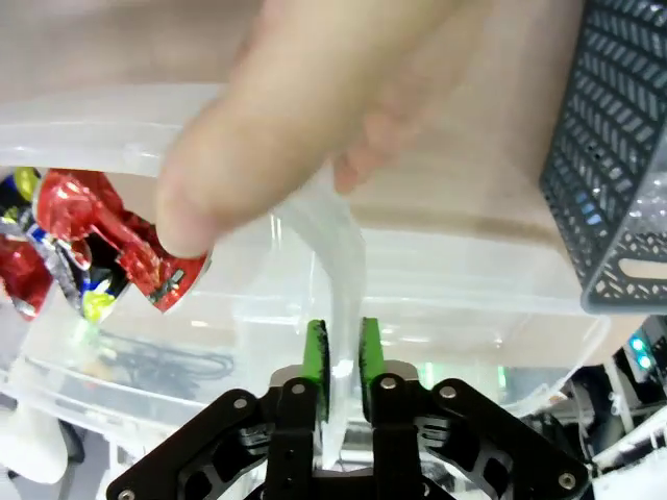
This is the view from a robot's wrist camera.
1. What depth would a depth sensor at the camera report for the point at (525,44)? Use cm. A rough figure will do. Spell it out.
twenty-one centimetres
2. Tell me the distance between the camera and the point at (207,453). Use cm. A rough figure will do. Spell it out.
nine centimetres
3. Depth of the point at (374,208) from the viewer? Use cm. A rough figure will do. Spell it out.
thirty-one centimetres
